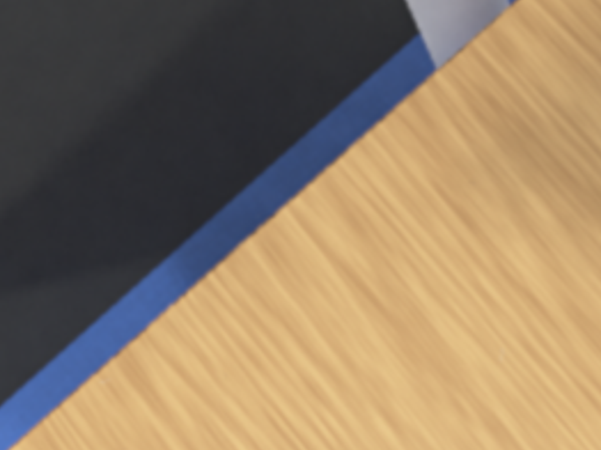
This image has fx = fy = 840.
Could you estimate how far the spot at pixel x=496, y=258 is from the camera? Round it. Roughly 14 inches.
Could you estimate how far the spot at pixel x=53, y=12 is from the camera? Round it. Roughly 28 inches.
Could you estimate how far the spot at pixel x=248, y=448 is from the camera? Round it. Roughly 15 inches.
